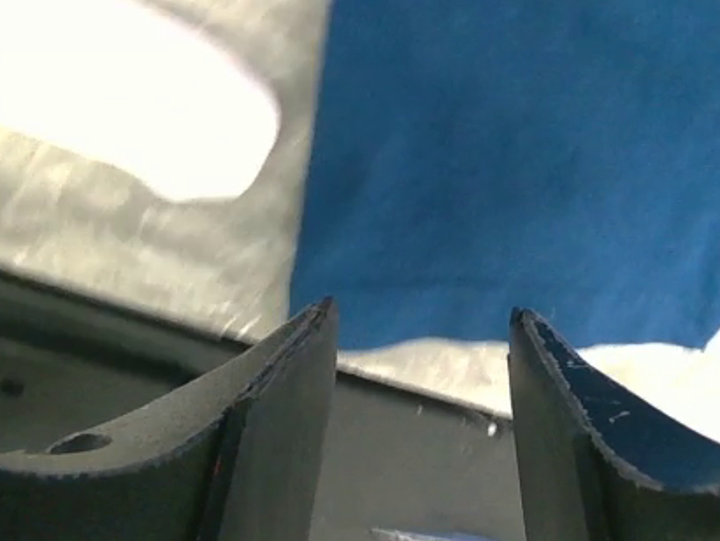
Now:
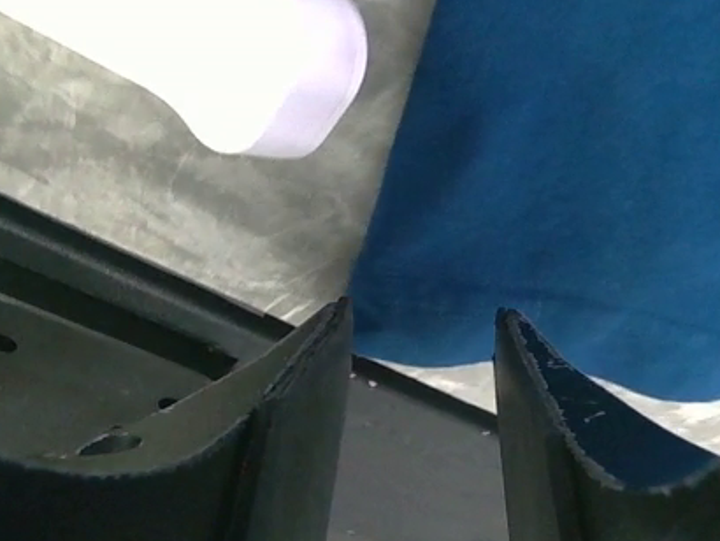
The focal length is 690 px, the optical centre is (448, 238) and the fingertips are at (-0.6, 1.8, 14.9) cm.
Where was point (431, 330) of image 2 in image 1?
[354, 321]
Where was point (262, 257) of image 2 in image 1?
[217, 284]
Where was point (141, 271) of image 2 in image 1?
[120, 310]
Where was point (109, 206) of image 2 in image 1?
[90, 260]
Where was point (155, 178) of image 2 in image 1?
[125, 232]
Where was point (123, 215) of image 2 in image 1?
[102, 265]
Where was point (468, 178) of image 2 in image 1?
[366, 195]
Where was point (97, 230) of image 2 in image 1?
[82, 280]
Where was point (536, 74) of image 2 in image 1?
[402, 110]
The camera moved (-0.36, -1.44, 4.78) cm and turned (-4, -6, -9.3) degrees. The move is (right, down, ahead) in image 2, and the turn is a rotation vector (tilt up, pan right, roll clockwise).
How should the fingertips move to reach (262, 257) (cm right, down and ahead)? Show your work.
Same point in image 1: (217, 284)
Lens distortion: small
Corrected for the turn = (217, 284) rotated by (4, 6, 9.3) degrees = (294, 204)
Shift in y = 204 - 257 = -53 px
Pixels from centre = 204 - 238 = -34 px
Depth = (focal length × move down - pixels from centre × move ahead) / shift = (690 × (-1.44) - (-34) × 4.78) / (-53) = (-993.6 - (-162.52)) / (-53) = -831.08 / (-53) = 15.7 cm
Right of the camera = (x - centre x) × depth / focal length = (262 - 448) × 15.7 / 690 = -4.2 cm
Down from the camera = (y - centre y) × depth / focal length = (257 - 238) × 15.7 / 690 = 0.4 cm
From the fingertips = (right, down, depth) - fingertips = (-4.2, 0.4, 15.7) - (-0.6, 1.8, 14.9) = (-3.6, -1.4, 0.8) cm
Would closing now pinch that exact spot? maybe
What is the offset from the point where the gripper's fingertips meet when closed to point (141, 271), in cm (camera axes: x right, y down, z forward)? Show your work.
Same point in image 1: (120, 310)
Lens distortion: small
Corrected for the turn = (120, 310) rotated by (4, 6, 9.3) degrees = (202, 214)
Shift in x = 202 - 141 = 61 px
Pixels from centre = 202 - 448 = -246 px
Depth = (focal length × move right - pixels from centre × move ahead) / shift = (690 × (-0.36) - (-246) × 4.78) / 61 = (-248.4 - (-1175.88)) / 61 = 927.48 / 61 = 15.2 cm
Right of the camera = (x - centre x) × depth / focal length = (141 - 448) × 15.2 / 690 = -6.8 cm
Down from the camera = (y - centre y) × depth / focal length = (271 - 238) × 15.2 / 690 = 0.7 cm
From the fingertips = (right, down, depth) - fingertips = (-6.8, 0.7, 15.2) - (-0.6, 1.8, 14.9) = (-6.2, -1.1, 0.3) cm
Would closing now pinch that exact spot? no
